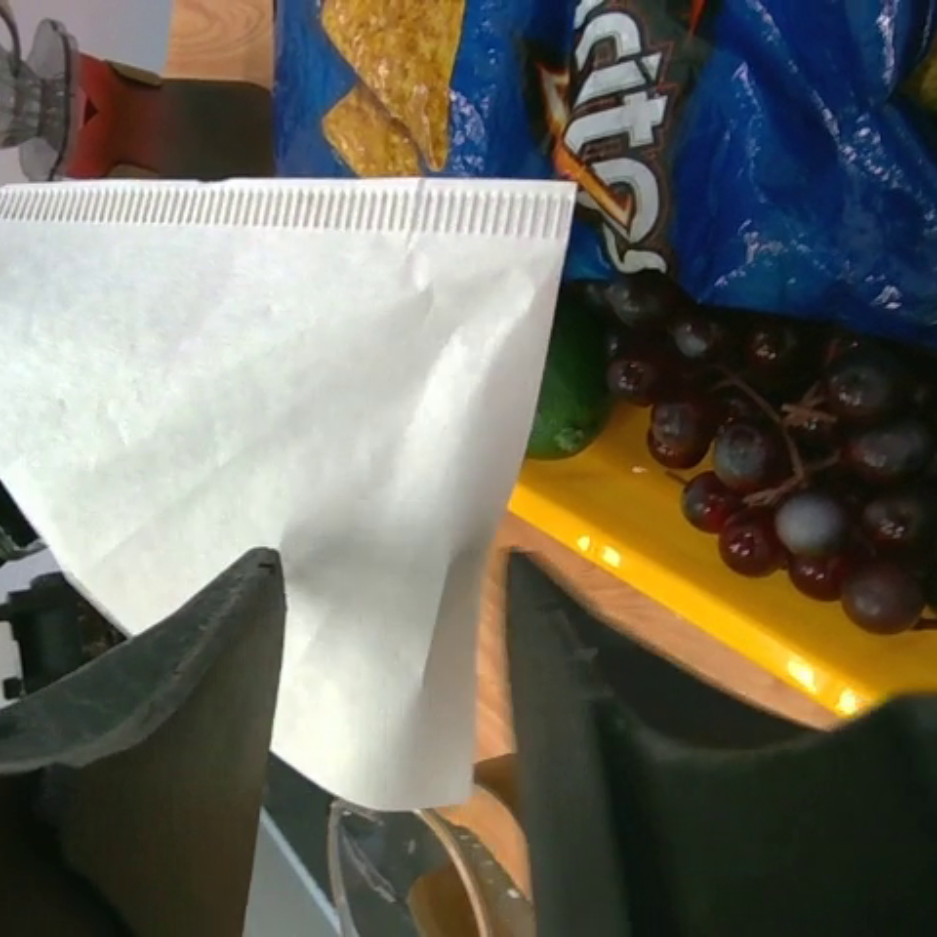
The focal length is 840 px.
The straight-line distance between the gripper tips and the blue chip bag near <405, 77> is 0.172 metres.
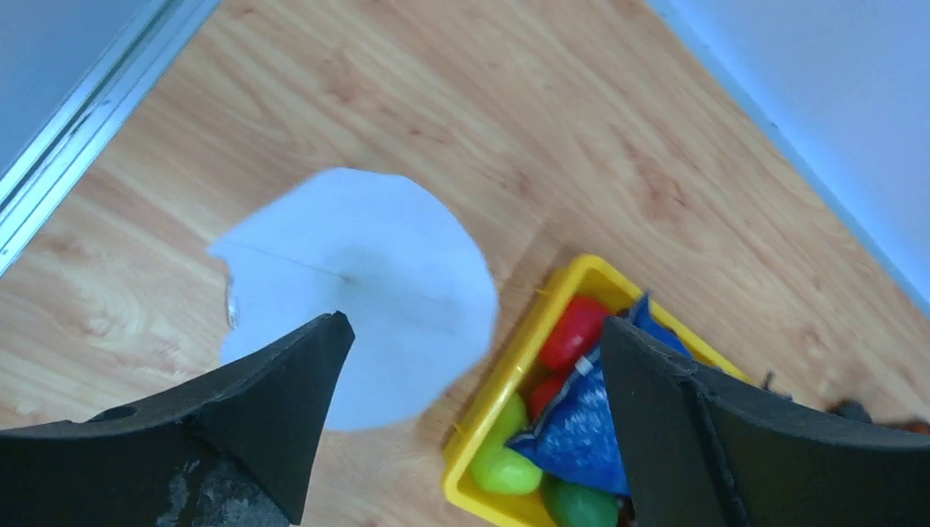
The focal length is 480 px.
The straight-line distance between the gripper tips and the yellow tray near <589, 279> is 0.313 metres.
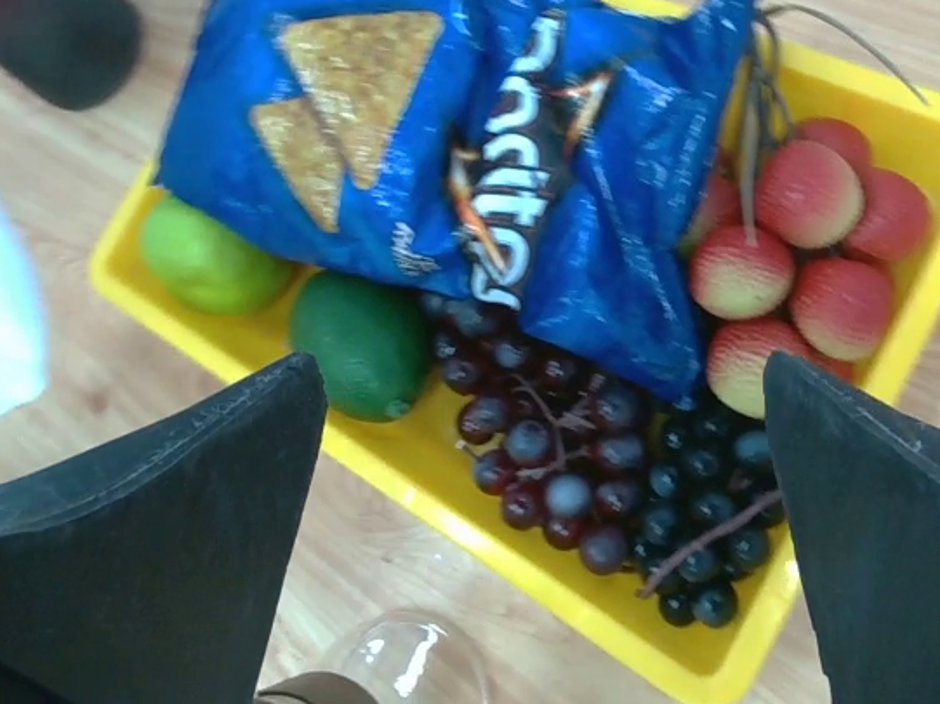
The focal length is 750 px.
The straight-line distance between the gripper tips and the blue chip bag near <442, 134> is 0.167 metres.
